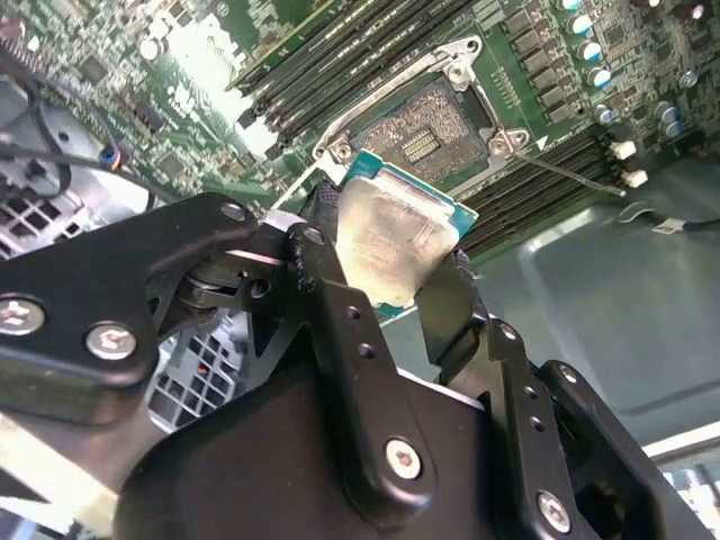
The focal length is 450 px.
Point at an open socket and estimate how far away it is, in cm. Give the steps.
Location: (422, 128)
Opposite edges: (388, 79), (438, 179)
Apparent span = sqrt((438 - 388)^2 + (179 - 79)^2) = 112 px
True span ≈ 6.0 cm
Depth = focal length * true span / apparent span = 450 * 6.0 / 112 = 24.1 cm
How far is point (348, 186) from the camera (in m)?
0.138
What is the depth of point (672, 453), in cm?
15.4
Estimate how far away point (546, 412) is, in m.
0.090
